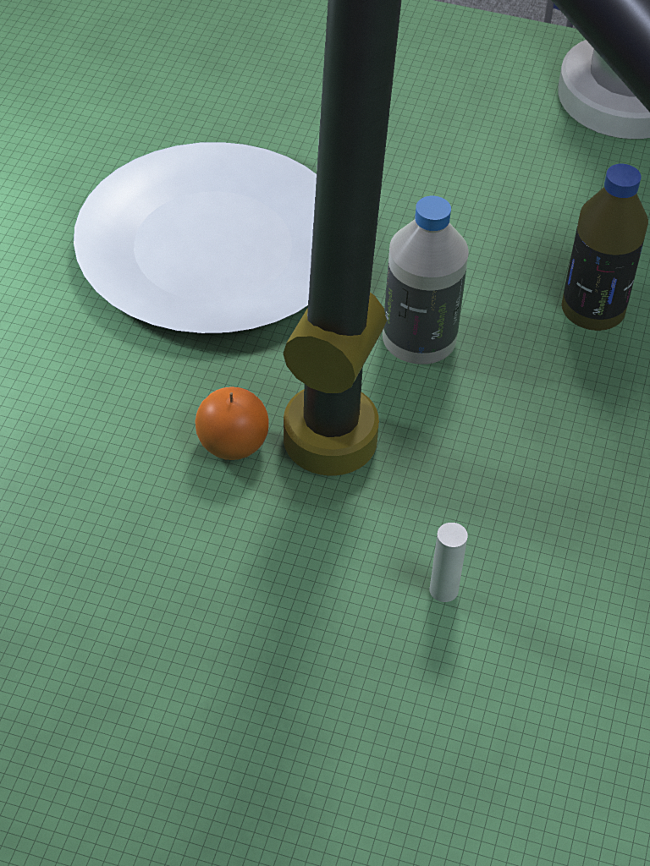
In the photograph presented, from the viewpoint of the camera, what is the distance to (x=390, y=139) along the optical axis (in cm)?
164.9

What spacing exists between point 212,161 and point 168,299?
7.53 inches

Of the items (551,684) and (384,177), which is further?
(384,177)

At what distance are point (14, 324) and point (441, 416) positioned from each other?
1.326ft

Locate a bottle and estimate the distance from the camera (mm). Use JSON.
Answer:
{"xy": [606, 252], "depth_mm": 1406}

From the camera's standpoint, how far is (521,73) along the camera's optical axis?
172.5cm

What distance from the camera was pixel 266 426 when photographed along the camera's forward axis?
135.0cm

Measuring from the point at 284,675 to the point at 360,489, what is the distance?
195 millimetres

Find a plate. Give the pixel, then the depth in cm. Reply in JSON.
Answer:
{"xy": [201, 237], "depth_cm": 154.1}

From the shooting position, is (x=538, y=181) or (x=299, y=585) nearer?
(x=299, y=585)

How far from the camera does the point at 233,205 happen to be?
157.2 centimetres

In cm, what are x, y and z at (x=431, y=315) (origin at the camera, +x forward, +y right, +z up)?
(140.0, 9.4, 10.4)

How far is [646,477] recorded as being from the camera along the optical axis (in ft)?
4.501

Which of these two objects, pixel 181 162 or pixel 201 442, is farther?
pixel 181 162

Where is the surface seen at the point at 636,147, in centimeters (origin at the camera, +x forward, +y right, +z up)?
(165.1, 32.4, 29.8)

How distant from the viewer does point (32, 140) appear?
163.1cm

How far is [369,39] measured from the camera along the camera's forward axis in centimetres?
102.7

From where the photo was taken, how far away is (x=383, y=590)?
1289mm

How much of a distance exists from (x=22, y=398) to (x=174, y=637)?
288 mm
